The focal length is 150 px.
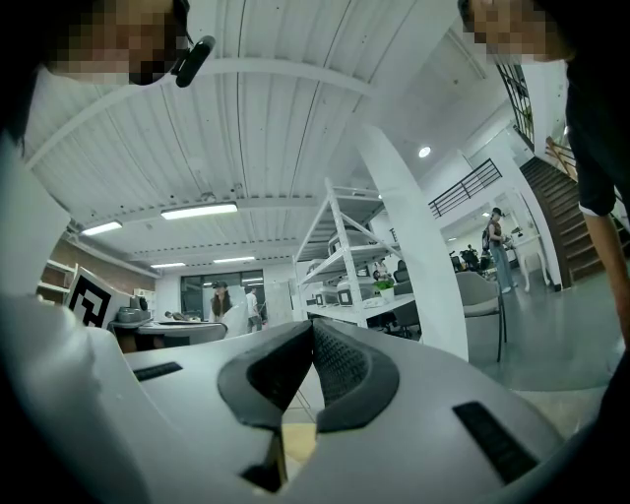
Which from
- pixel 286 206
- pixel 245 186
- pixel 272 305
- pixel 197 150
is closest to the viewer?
pixel 197 150

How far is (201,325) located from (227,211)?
7.307 ft

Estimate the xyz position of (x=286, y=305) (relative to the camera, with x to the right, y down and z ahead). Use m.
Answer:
(-0.985, 1.958, 4.823)

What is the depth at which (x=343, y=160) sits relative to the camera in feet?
5.73

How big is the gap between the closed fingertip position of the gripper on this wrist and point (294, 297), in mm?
5206

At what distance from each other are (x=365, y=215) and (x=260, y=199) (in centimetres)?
177.2

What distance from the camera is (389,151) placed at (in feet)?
3.60

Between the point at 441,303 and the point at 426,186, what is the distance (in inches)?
272.30

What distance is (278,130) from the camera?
53.85 inches

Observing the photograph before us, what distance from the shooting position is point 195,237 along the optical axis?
10.104 feet

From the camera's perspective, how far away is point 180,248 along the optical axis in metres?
3.36

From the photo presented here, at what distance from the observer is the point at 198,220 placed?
253.0 cm

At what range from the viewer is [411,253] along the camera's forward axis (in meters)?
0.91

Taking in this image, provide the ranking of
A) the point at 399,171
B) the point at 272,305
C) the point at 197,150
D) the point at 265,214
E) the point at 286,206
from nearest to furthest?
1. the point at 399,171
2. the point at 197,150
3. the point at 286,206
4. the point at 265,214
5. the point at 272,305

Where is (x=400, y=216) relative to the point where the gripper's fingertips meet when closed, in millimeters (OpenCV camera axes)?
(621, -288, 879)

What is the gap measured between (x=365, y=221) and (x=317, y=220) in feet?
1.91

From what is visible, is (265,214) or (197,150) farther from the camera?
(265,214)

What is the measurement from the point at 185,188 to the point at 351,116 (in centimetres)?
245.6

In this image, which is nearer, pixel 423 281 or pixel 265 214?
pixel 423 281

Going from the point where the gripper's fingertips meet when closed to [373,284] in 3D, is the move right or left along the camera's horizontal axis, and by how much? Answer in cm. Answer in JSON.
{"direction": "right", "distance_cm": 45.0}

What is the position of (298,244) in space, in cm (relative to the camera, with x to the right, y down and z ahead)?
(-51.7, -11.1, 446.1)

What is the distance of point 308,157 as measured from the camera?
1.82m

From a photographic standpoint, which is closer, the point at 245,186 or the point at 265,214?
the point at 245,186

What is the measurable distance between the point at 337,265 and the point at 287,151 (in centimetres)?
151.5

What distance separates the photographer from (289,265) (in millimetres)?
5296

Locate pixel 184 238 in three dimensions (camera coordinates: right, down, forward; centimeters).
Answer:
(-325.8, -23.7, 298.1)

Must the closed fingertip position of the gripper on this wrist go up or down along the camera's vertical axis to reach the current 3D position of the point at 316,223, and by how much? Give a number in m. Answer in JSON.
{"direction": "up", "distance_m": 0.282}
